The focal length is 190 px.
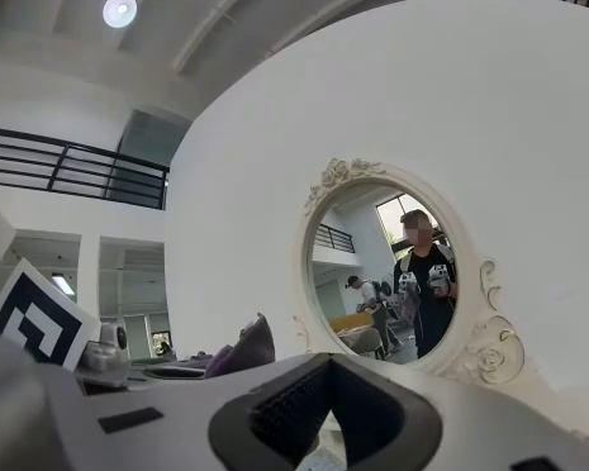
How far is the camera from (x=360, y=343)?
1.613 ft

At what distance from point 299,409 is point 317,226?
0.612 meters

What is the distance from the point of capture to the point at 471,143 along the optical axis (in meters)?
0.353

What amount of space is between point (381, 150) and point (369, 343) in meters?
0.582

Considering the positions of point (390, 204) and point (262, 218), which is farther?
point (262, 218)

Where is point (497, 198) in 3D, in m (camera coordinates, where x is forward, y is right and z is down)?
(0.298, 0.461, -0.106)

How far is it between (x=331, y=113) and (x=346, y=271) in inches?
23.64

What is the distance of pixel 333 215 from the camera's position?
63.3 centimetres

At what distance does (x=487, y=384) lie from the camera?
0.721 ft

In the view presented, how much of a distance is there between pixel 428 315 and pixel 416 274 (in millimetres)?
115

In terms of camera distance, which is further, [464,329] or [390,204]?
[390,204]

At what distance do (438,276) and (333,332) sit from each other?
363 millimetres

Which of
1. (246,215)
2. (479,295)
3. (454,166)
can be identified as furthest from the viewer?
(246,215)

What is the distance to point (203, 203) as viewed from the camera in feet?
4.503

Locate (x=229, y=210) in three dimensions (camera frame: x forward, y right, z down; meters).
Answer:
(1.056, -0.354, -0.137)

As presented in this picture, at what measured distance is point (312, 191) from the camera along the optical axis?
0.640m

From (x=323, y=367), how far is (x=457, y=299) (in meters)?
0.436

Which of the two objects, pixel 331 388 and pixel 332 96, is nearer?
pixel 331 388

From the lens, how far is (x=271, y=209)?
804 millimetres

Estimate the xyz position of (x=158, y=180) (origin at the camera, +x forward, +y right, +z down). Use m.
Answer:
(2.615, -2.003, -0.837)

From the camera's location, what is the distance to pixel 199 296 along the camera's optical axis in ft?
3.994

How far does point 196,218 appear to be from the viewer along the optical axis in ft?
4.648

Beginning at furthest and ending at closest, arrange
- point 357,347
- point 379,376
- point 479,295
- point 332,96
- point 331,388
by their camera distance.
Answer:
point 332,96 → point 357,347 → point 479,295 → point 331,388 → point 379,376
